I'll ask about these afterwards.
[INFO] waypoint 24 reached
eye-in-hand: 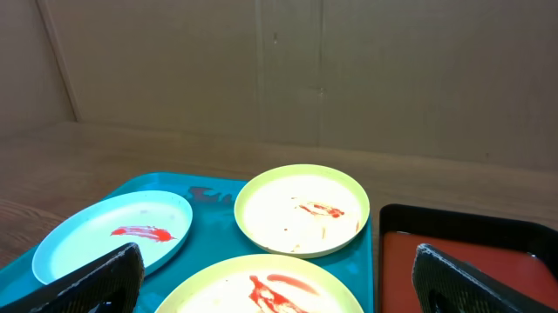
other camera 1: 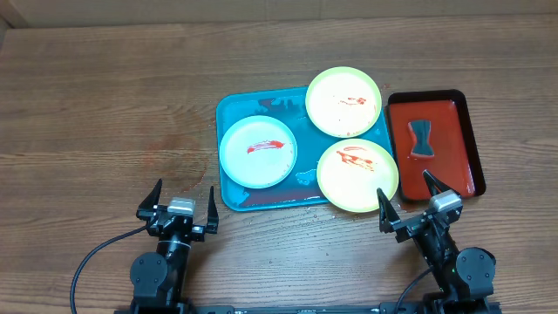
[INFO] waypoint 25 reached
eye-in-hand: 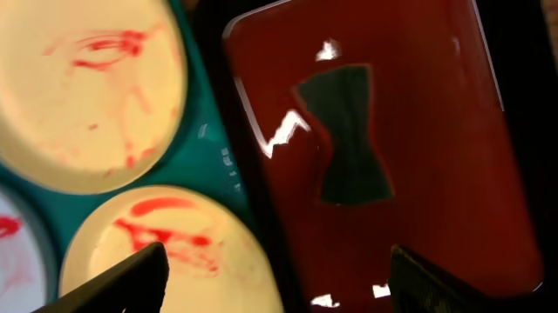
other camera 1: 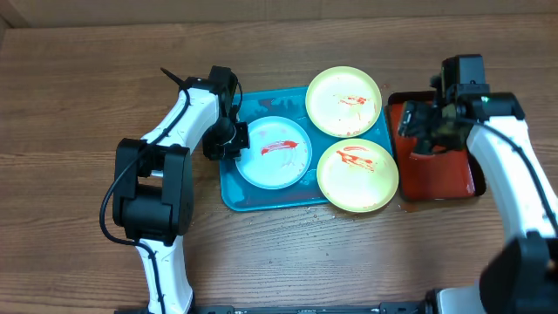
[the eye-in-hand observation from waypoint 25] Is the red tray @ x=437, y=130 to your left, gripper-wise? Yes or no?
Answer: No.
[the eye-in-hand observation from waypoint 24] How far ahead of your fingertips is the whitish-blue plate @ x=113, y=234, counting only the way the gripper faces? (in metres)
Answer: I'd say 0.236 metres.
